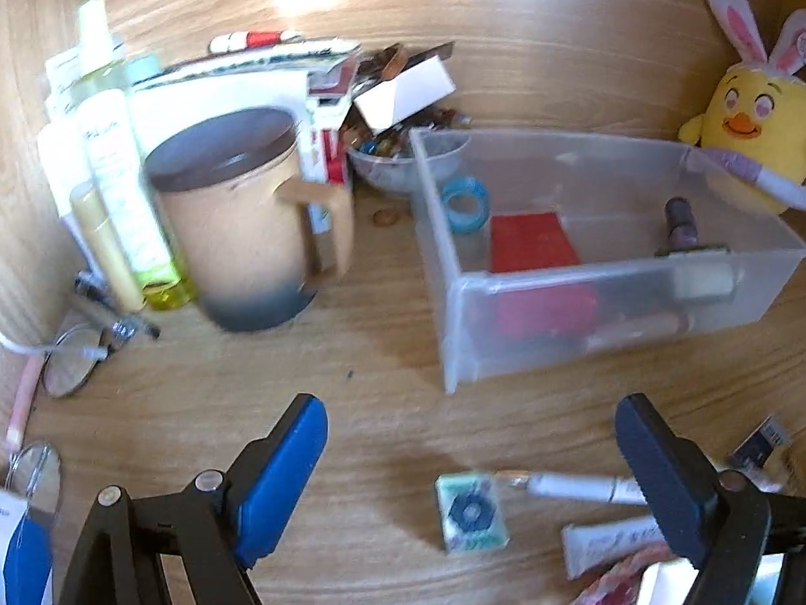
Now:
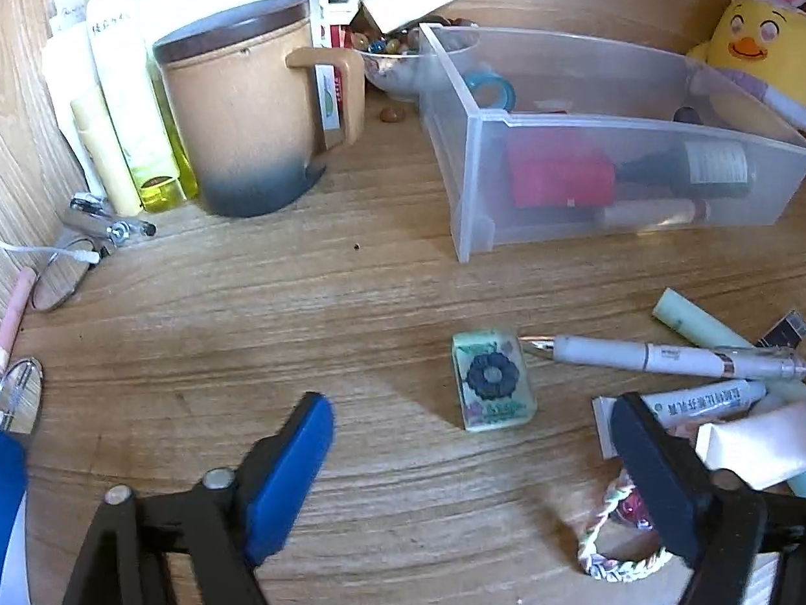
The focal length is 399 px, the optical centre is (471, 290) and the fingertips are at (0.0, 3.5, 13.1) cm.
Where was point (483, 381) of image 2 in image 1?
[463, 517]
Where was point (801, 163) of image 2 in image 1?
[788, 263]
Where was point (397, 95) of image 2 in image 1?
[391, 193]
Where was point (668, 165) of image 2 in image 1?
[652, 286]
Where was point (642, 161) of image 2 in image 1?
[625, 286]
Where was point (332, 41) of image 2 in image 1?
[324, 147]
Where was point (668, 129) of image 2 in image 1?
[648, 269]
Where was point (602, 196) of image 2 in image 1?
[584, 328]
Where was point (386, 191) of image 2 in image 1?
[378, 311]
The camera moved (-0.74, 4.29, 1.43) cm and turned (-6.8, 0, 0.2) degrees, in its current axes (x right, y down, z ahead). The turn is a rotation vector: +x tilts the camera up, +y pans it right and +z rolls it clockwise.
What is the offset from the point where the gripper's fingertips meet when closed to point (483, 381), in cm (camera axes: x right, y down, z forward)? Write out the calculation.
Match in image 1: (463, 517)
Lens distortion: too large to triangulate
Depth: about 13.9 cm
Right of the camera = (x - centre x) * depth / focal length = (483 - 471) * 13.9 / 399 = 0.4 cm
Down from the camera = (y - centre y) * depth / focal length = (381 - 290) * 13.9 / 399 = 3.2 cm
From the fingertips = (right, down, depth) - fingertips = (0.4, 3.2, 13.9) - (0.0, 3.5, 13.1) = (0.4, -0.3, 0.8) cm
If I closed now, would that point be between the fingertips? maybe
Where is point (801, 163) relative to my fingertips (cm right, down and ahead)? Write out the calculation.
Match in image 1: (788, 263)
Lens distortion: too large to triangulate
Depth: about 19.0 cm
Right of the camera: about 22.3 cm
Down from the camera: about -8.6 cm
From the fingertips = (right, down, depth) - fingertips = (22.3, -8.6, 19.0) - (0.0, 3.5, 13.1) = (22.3, -12.1, 5.9) cm
If I closed now, would that point be between the fingertips? no
